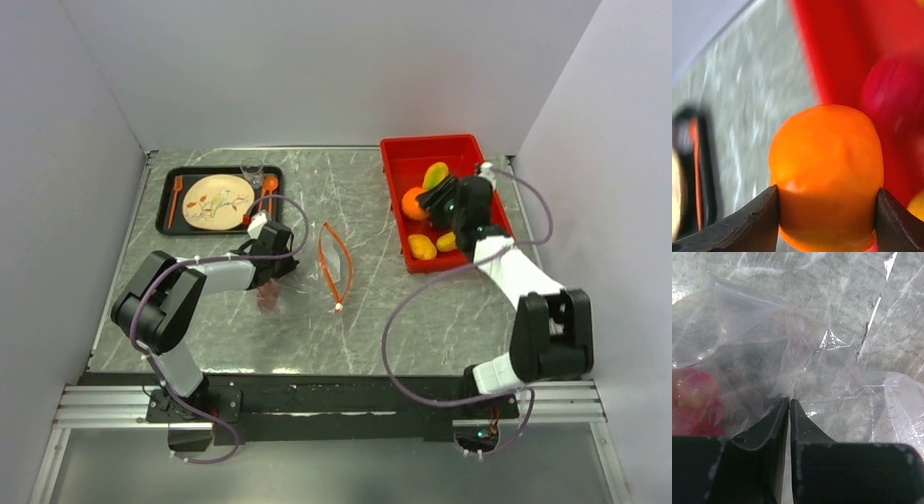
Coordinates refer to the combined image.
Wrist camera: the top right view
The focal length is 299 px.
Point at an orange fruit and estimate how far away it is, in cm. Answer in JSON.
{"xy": [826, 168], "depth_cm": 13.3}
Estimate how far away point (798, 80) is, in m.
0.40
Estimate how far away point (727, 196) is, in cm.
48.5
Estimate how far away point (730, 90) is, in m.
0.49
